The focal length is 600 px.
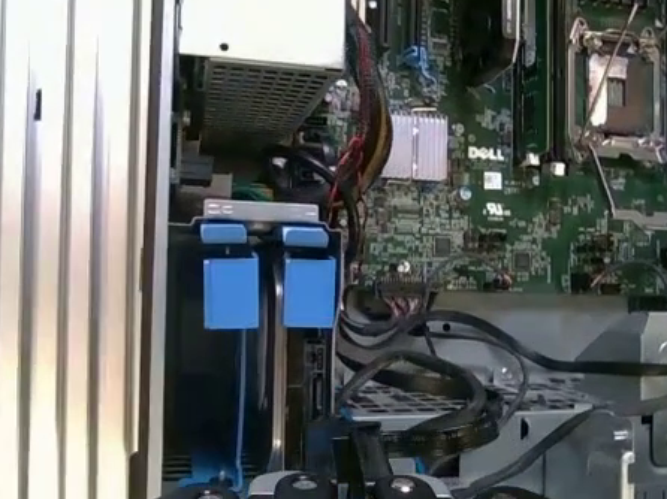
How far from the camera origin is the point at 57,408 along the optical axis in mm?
337

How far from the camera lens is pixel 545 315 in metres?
0.425

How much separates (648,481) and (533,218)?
0.174m

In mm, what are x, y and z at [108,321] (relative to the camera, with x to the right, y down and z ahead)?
(-137, 44, 351)

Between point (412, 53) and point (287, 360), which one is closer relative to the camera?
point (287, 360)

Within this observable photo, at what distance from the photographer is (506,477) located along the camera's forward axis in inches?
11.67

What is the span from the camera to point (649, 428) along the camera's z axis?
1.092 ft

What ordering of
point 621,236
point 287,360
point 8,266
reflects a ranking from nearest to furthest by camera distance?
point 287,360
point 8,266
point 621,236

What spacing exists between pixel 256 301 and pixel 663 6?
0.402 meters

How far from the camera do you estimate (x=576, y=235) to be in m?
0.423

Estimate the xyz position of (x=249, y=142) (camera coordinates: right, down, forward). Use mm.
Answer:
(-48, -60, 333)

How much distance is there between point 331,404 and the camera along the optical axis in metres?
0.233

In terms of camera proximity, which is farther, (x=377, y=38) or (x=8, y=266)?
(x=377, y=38)

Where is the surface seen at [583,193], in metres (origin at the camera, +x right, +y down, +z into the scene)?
(0.174, -0.039, 0.426)

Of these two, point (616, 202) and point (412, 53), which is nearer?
point (412, 53)

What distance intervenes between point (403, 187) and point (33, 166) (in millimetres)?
228

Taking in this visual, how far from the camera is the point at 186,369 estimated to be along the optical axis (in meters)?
0.348

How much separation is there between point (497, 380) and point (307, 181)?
0.657 ft

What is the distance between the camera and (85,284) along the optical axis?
349mm

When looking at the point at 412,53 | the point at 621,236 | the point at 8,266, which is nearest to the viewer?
the point at 8,266

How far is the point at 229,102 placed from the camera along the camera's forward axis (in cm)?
26.3

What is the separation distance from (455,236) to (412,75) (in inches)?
4.29

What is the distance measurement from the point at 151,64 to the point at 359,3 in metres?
0.207
